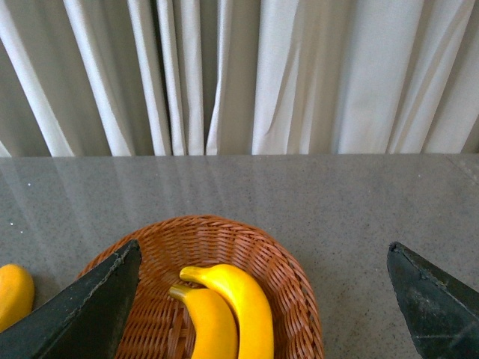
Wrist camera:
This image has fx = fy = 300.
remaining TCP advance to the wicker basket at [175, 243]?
For the fingertips to be even with the wicker basket at [175, 243], the arm must advance 20.5 cm.
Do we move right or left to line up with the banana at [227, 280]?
To line up with the banana at [227, 280], the gripper must shift left.
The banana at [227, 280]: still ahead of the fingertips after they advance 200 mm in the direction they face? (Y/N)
N
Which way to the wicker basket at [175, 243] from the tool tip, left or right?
Relative to my fingers, the wicker basket at [175, 243] is on my left.
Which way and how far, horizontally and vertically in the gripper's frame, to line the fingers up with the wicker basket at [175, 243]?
To center the wicker basket at [175, 243] on the tool axis, the gripper moves 8.8 cm left and 17.9 cm down.
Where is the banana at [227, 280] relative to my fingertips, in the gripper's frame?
Using the gripper's own axes, the move from the fingertips to the banana at [227, 280] is 2.2 cm left, 17.8 cm down and 14.7 cm forward.
